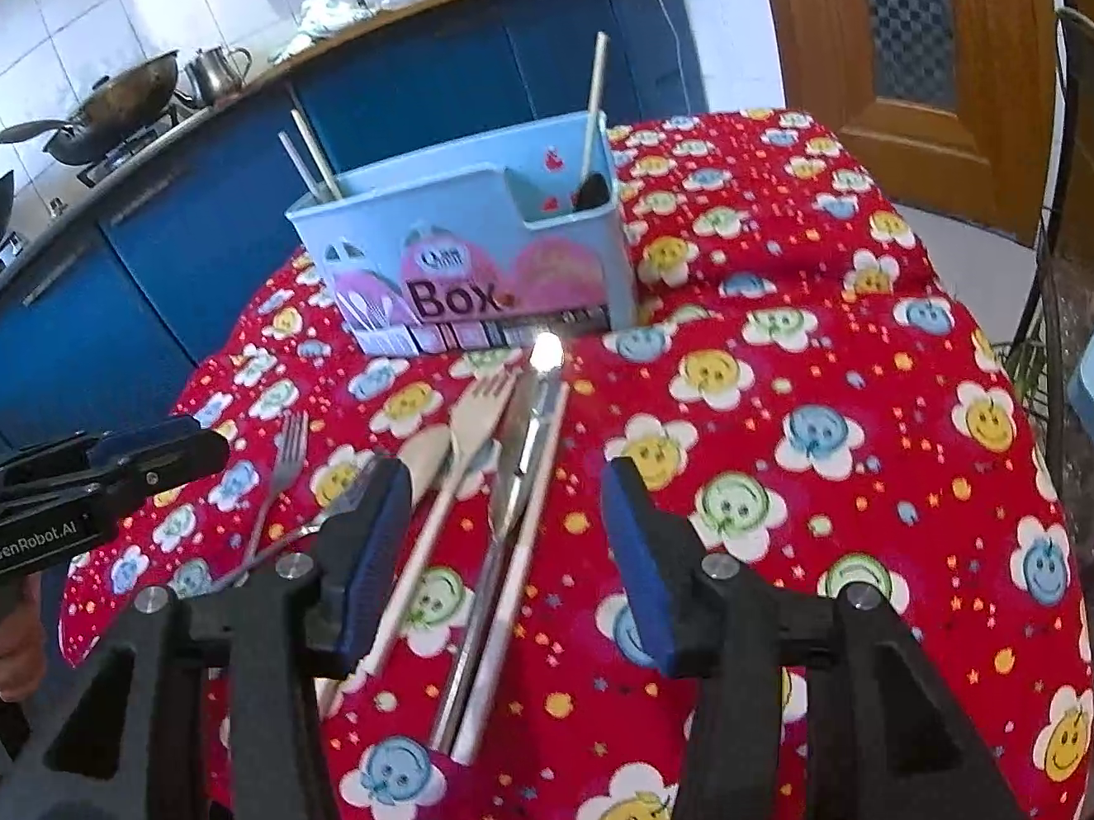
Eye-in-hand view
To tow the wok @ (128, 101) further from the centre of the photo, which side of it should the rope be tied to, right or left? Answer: Left
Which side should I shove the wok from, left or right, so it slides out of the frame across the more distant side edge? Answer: Left
